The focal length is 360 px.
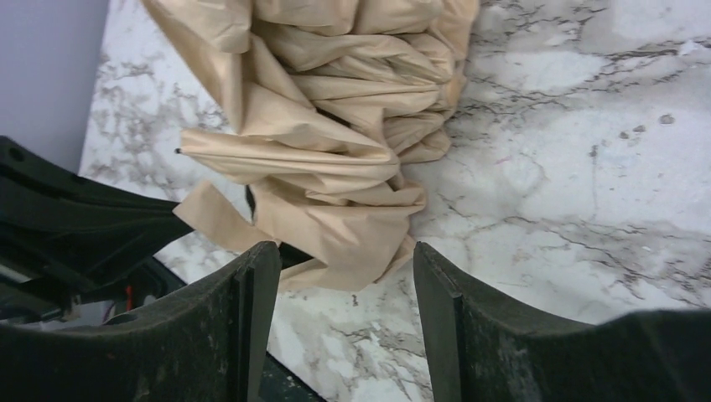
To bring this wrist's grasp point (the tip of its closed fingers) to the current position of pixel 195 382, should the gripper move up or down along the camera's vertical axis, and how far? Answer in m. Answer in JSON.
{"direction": "down", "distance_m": 0.018}

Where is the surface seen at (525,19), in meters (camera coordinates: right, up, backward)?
(0.107, 0.117, -0.230)

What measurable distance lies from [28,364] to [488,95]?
25.3cm

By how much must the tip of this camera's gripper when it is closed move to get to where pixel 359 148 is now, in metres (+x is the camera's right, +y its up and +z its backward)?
(0.006, 0.048, -0.048)

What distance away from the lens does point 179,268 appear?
0.437 metres

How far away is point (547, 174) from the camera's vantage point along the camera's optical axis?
220 millimetres

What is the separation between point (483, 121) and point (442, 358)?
184 mm

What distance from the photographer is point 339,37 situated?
0.629 ft

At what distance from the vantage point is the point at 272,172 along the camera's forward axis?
0.217 m

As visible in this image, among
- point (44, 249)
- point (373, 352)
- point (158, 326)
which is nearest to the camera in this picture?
point (158, 326)

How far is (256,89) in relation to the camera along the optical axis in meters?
0.197

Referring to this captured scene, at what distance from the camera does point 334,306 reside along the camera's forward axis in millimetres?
306

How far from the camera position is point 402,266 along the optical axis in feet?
0.894

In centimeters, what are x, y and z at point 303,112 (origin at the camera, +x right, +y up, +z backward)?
(-2.8, 4.7, -19.0)

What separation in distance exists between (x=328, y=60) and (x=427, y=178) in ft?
0.358

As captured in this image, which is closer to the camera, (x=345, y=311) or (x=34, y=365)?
(x=34, y=365)

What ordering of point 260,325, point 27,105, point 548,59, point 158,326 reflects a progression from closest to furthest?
point 158,326 → point 260,325 → point 548,59 → point 27,105

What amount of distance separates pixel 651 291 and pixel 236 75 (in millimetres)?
243

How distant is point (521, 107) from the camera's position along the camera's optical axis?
0.754ft

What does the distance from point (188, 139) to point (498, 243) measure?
0.208 metres

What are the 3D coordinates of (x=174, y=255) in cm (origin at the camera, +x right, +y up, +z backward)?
(-22.4, -6.5, -44.4)

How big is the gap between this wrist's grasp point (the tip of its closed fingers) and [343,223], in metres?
0.078

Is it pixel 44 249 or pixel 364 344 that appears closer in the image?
pixel 44 249

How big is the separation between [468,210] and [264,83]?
15.2 cm

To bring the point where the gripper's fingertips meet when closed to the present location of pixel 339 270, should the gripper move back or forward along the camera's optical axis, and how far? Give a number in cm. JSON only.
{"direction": "forward", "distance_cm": 7.7}

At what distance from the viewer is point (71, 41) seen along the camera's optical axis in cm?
59.6
